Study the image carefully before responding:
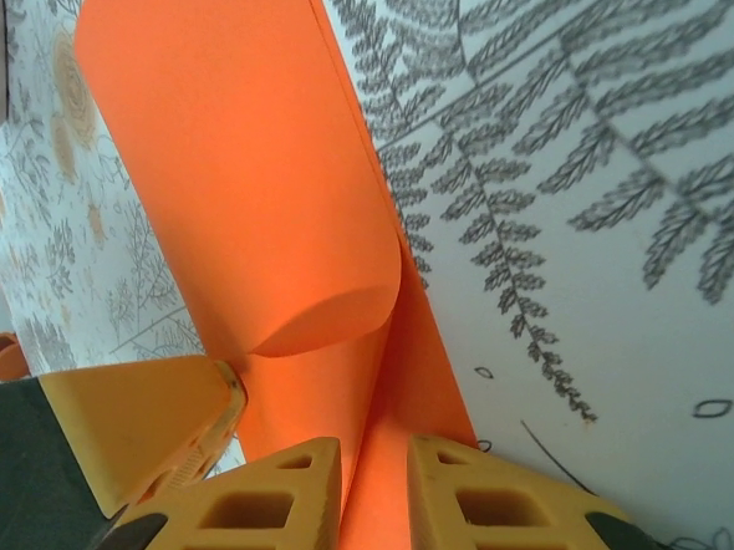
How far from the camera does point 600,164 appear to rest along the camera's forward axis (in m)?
0.058

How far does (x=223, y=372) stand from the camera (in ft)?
0.466

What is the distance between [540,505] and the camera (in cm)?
6.6

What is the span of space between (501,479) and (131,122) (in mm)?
142

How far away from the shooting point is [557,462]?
7.3cm

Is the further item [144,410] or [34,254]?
[34,254]

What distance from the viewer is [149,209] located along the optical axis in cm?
15.9

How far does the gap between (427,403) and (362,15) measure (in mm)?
66

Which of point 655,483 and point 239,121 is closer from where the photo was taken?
point 655,483

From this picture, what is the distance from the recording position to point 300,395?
12.0cm

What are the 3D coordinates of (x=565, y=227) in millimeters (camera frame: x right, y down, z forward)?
(26, -6, 63)

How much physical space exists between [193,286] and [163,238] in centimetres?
2.1

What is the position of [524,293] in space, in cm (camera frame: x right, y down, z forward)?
(2.2, 0.3, 7.0)

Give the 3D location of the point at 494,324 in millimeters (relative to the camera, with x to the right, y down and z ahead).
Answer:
(19, 8, 75)

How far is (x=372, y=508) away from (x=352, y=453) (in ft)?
0.050

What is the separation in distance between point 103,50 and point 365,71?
0.109 m

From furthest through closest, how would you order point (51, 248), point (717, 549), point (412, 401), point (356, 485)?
1. point (51, 248)
2. point (356, 485)
3. point (412, 401)
4. point (717, 549)

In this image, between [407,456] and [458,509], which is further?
[407,456]

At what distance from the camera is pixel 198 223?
0.135 meters

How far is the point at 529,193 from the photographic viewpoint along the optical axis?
0.213 feet

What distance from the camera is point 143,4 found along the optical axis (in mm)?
123

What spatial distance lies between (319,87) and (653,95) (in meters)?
0.055

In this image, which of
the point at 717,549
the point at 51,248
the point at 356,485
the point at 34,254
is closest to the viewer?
the point at 717,549
